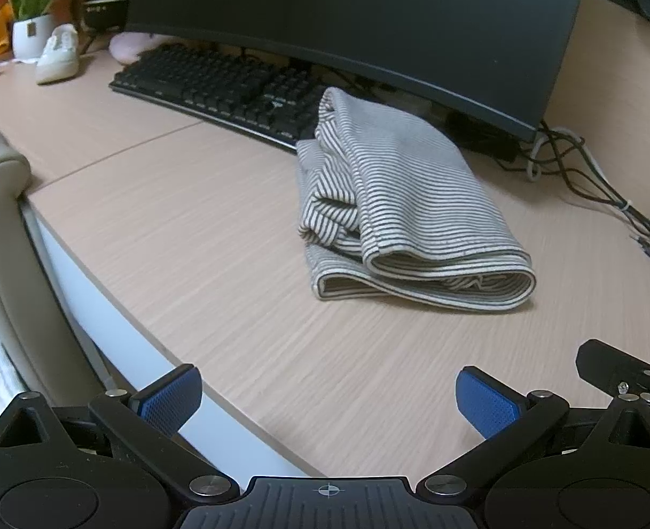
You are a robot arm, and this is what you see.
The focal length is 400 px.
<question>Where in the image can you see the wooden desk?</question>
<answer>x=198, y=251</answer>
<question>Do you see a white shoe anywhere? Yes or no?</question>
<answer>Yes</answer>
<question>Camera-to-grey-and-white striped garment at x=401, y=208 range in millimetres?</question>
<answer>Around 243 millimeters</answer>
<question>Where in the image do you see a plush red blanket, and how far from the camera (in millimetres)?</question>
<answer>Not in this picture</answer>
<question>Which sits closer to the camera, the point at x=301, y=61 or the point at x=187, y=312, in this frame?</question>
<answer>The point at x=187, y=312</answer>
